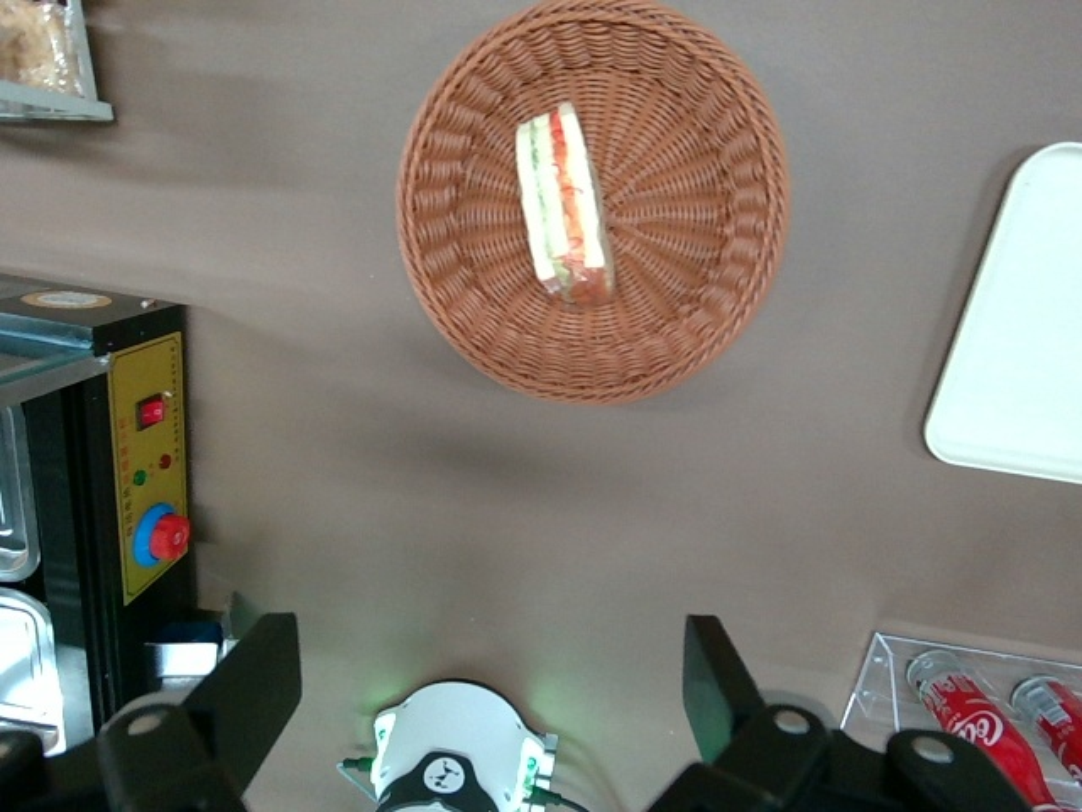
need width of the sandwich near [565, 203]
Measure in metres. Return JSON.
Answer: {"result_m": 0.053}
Work out how far the sandwich near [565, 203] is from the basket near [677, 305]. Measure in metres. Return JSON.
Answer: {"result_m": 0.152}
How much distance separates the camera from the sandwich near [565, 203] in metres? Return JSON.
Answer: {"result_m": 0.444}
How far is the basket near [677, 305] from me, looking through this camera in metres? Return JSON.
Answer: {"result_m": 0.549}
